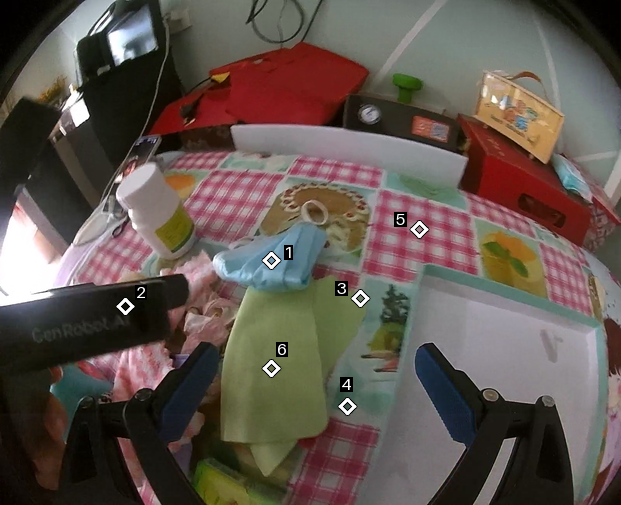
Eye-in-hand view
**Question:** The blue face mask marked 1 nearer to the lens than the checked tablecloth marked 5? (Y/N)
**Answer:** Y.

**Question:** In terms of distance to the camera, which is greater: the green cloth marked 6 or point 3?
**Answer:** Point 3.

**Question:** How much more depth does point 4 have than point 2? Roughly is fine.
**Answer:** 3 in.

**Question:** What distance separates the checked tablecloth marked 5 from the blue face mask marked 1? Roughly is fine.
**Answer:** 7 in.

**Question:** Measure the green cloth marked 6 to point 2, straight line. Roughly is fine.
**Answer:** 4 in.

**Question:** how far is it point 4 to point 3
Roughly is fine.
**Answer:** 4 in.

